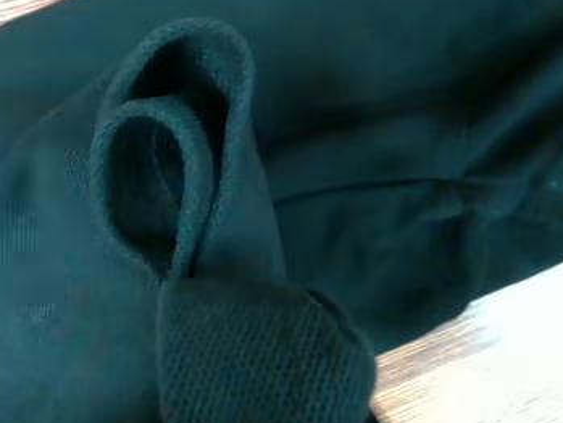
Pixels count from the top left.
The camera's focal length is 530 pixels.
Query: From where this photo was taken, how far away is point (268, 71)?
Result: Maybe 19.8 cm.
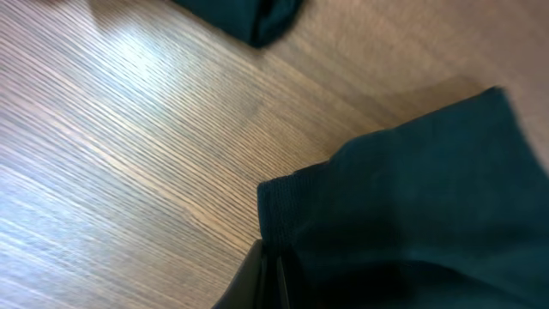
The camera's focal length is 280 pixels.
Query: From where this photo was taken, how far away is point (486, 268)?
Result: Maybe 22.8 cm.
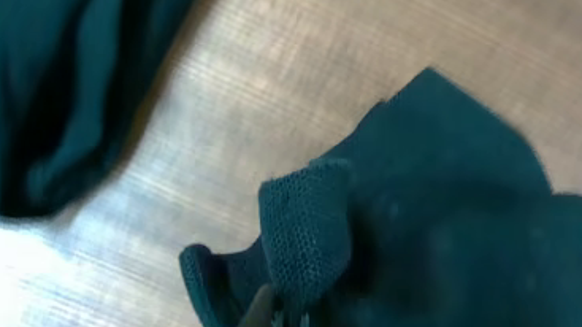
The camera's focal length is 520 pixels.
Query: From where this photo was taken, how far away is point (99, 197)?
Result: Maybe 17.2 cm.
